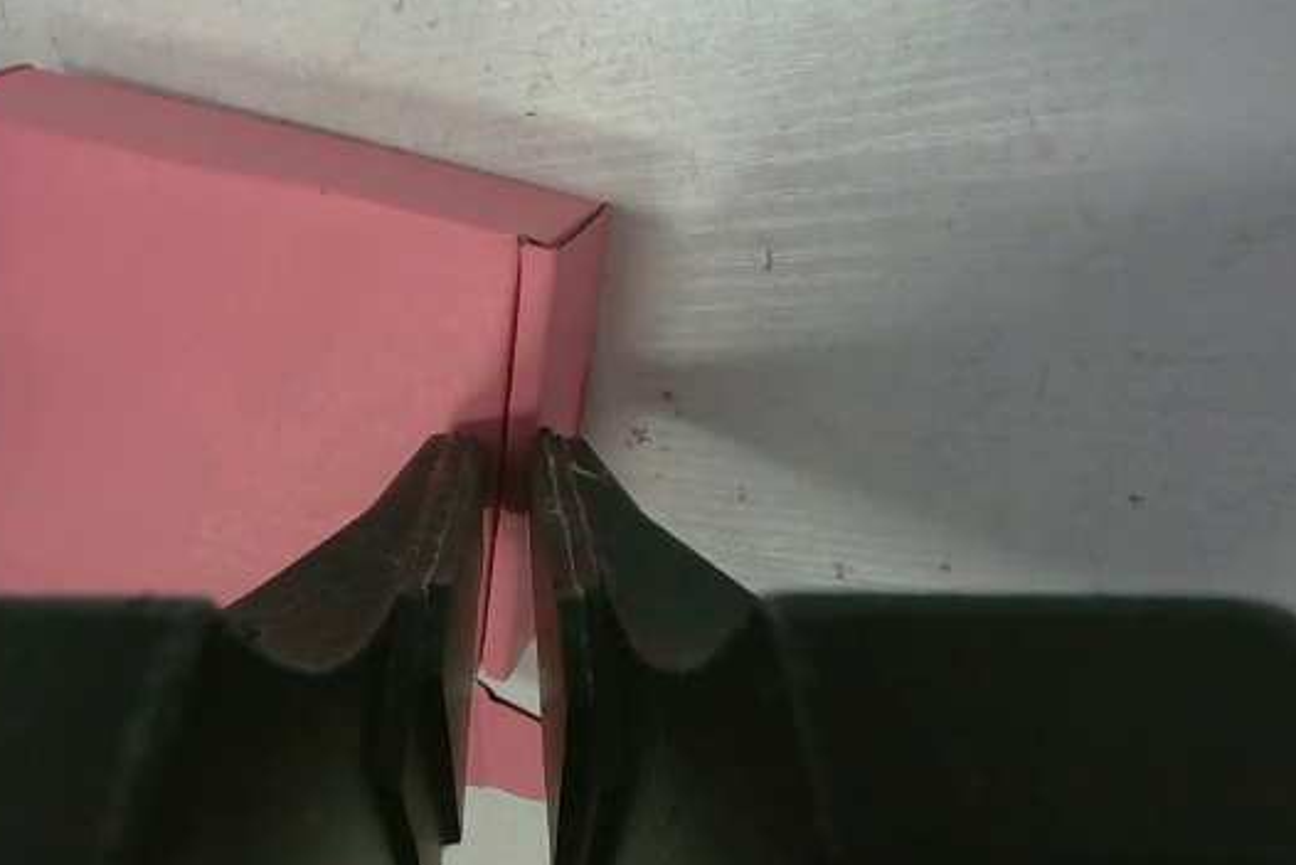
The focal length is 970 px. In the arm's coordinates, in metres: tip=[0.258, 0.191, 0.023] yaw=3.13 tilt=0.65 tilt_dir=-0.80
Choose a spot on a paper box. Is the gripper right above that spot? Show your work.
Paper box: at (213, 316)
Where the gripper would land: (493, 411)
Error right in the image ≈ -0.048 m
Error up in the image ≈ 0.008 m
Image right, in the arm's axes = (cos(yaw), sin(yaw)) = (cos(3.13), sin(3.13)) = (-1.000, 0.012)
Image up, in the arm's axes = (-sin(yaw), cos(yaw)) = (-0.012, -1.000)
Move = error right · image right + error up · image up = -0.048 · (-1.000, 0.012) + 0.008 · (-0.012, -1.000) = (0.048, -0.009) m
Target = tip + move = (0.258, 0.191) + (0.048, -0.009) = (0.306, 0.182) m
Length of the move = √(0.048² + (-0.009)²) = 0.049 m
Lined up (within 0.02 m)? 0.049 ≥ 0.02, so no
